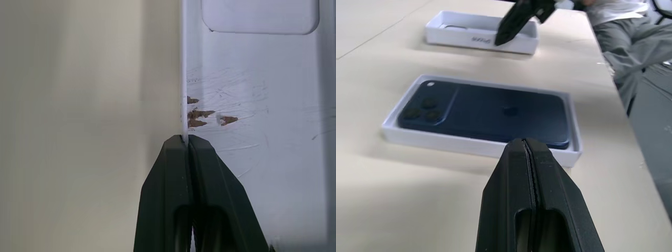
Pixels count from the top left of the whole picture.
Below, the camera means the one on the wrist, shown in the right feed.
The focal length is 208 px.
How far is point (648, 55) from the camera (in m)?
0.90
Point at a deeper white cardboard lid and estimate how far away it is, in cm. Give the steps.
Position in the image: (456, 35)
Opposite edges: (426, 26), (538, 38)
Size in the image = √((538 - 426)² + (38 - 26)²) = 113 px
Actual size ≈ 17.7 cm
Distance from the camera = focal length · actual size / size in the image = 208 · 17.7 / 113 = 32.6 cm
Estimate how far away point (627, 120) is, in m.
0.24
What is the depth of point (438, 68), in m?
0.28
